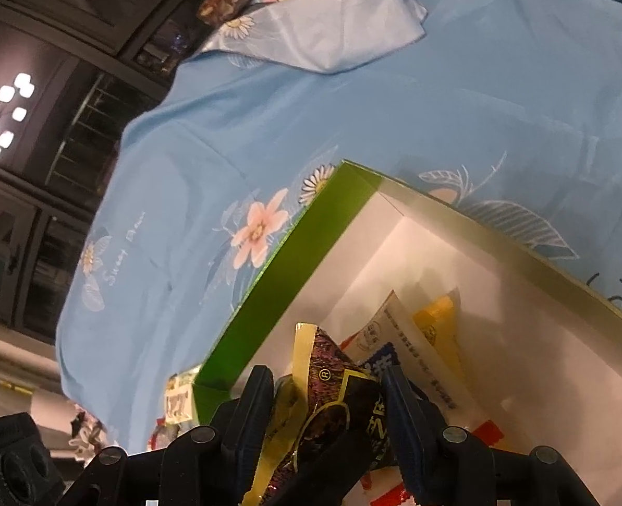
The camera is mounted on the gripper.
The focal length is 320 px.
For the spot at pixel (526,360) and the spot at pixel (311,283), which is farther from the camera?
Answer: the spot at pixel (311,283)
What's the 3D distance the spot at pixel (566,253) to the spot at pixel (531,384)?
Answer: About 7.6 cm, straight-line.
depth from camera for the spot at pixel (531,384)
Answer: Roughly 12.0 cm from the viewpoint.
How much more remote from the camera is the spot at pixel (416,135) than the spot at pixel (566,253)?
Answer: 13.2 cm more distance.
